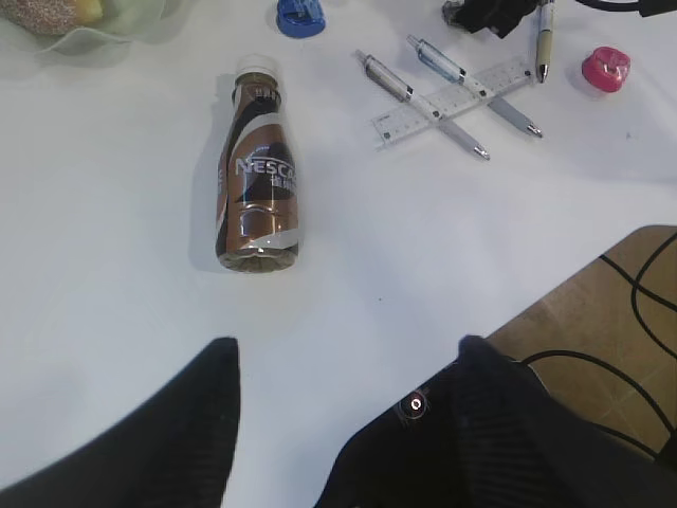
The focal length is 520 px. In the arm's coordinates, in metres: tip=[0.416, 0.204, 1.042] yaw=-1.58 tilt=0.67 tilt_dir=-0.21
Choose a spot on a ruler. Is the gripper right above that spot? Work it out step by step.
Ruler: at (396, 126)
Spot straight below the gripper: (285, 386)
Offset right in the image ≈ 0.085 m
Offset up in the image ≈ 0.211 m
Image right, in the arm's axes = (cos(yaw), sin(yaw)) = (cos(-1.58), sin(-1.58)) = (-0.009, -1.000)
Image up, in the arm's axes = (-sin(yaw), cos(yaw)) = (1.000, -0.009)
Move = offset right × image right + offset up × image up = 0.085 × (-0.009, -1.000) + 0.211 × (1.000, -0.009) = (0.210, -0.087) m
New position = tip + move = (0.416, 0.204) + (0.210, -0.087) = (0.626, 0.117) m
Distance to move = √(0.210² + (-0.087)²) = 0.227 m
Lined up (within 0.02 m)? 0.227 ≥ 0.02, so no
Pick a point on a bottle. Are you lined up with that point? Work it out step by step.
Bottle: at (257, 219)
Spot straight below the gripper: (285, 386)
Offset right in the image ≈ -0.025 m
Offset up in the image ≈ 0.106 m
Image right, in the arm's axes = (cos(yaw), sin(yaw)) = (cos(-1.58), sin(-1.58)) = (-0.009, -1.000)
Image up, in the arm's axes = (-sin(yaw), cos(yaw)) = (1.000, -0.009)
Move = offset right × image right + offset up × image up = -0.025 × (-0.009, -1.000) + 0.106 × (1.000, -0.009) = (0.106, 0.024) m
New position = tip + move = (0.416, 0.204) + (0.106, 0.024) = (0.522, 0.228) m
Distance to move = √(0.106² + 0.024²) = 0.109 m
Lined up (within 0.02 m)? 0.109 ≥ 0.02, so no
